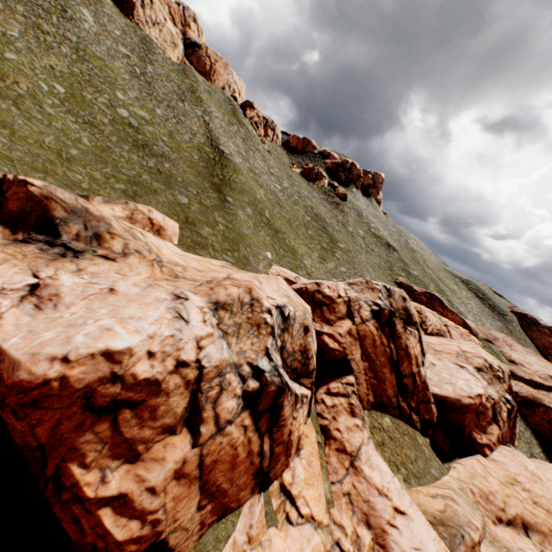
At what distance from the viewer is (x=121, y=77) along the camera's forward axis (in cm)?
3406

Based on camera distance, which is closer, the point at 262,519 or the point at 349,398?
the point at 262,519

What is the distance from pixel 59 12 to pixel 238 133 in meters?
25.7

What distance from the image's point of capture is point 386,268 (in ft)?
172

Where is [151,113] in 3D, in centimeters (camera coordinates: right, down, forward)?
(-1538, -2006, 3406)

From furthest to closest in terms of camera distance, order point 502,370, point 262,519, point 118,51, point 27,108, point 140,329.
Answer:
1. point 118,51
2. point 502,370
3. point 27,108
4. point 262,519
5. point 140,329

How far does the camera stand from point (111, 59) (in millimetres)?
35219

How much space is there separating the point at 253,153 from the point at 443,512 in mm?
49985

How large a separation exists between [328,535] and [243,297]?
40.0 feet

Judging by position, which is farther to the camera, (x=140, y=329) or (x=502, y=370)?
(x=502, y=370)

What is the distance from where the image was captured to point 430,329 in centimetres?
3769

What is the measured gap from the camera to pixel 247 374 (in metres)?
11.9

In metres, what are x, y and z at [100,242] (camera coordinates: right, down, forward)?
(-9.73, -1.84, 15.30)

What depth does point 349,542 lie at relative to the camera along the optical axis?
13.5m

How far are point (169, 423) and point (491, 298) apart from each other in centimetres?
9030

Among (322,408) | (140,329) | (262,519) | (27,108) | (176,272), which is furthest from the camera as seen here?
(27,108)

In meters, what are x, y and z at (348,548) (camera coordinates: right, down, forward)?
(3.46, 13.06, 13.24)

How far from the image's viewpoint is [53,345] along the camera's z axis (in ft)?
26.8

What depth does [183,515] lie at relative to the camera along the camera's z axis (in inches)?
385

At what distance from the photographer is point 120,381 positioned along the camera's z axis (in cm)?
859

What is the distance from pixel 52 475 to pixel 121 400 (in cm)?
251

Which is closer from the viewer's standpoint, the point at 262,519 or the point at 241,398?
the point at 241,398

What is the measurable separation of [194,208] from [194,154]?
11.2 meters
